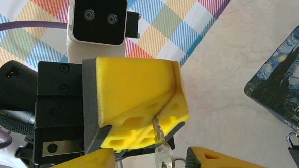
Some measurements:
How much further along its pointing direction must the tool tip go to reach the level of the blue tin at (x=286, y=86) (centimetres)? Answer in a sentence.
Counting only the direction the gripper points, the blue tin at (x=286, y=86) is ahead of the jaw tips by 14.9cm.
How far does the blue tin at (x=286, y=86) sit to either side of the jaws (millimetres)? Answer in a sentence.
The lateral offset of the blue tin at (x=286, y=86) from the gripper fingertips is 167mm right.
